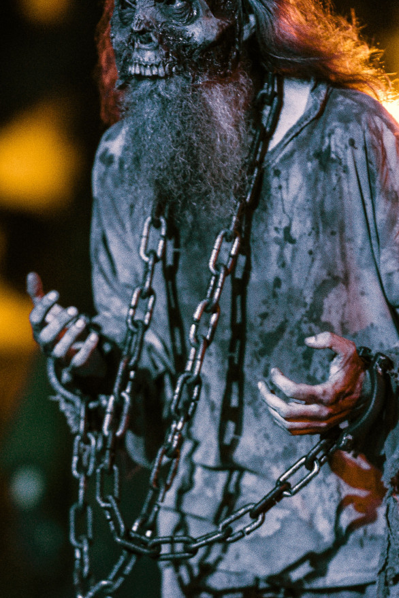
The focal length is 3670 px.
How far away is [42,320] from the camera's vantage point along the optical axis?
5.81 m

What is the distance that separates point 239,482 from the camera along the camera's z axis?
589 centimetres

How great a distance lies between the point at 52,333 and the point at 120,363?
231 millimetres

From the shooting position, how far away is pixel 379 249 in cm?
572

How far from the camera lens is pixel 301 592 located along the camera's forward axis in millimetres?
5771

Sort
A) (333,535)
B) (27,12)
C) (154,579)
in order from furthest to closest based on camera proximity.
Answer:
(27,12)
(154,579)
(333,535)

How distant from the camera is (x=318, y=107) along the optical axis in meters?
5.85

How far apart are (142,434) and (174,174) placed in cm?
57

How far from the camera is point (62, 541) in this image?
46.7 feet

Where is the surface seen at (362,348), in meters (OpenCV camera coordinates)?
(0.24, 0.07, 5.48)

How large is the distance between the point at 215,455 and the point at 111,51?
0.82m

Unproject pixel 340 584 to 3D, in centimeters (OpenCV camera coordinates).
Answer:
(22, 45, 570)

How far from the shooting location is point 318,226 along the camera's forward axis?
18.9 ft

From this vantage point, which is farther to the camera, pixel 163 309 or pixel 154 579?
pixel 154 579

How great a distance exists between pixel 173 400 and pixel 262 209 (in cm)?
34

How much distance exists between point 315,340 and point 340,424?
21 cm

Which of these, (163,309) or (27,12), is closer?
(163,309)

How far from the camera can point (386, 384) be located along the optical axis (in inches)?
211

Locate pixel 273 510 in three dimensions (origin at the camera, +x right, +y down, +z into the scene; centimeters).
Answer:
(12, 34, 579)

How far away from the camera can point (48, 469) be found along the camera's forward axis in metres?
13.5

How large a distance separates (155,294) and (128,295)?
0.42ft

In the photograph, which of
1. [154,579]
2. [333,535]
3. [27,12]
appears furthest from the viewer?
[27,12]
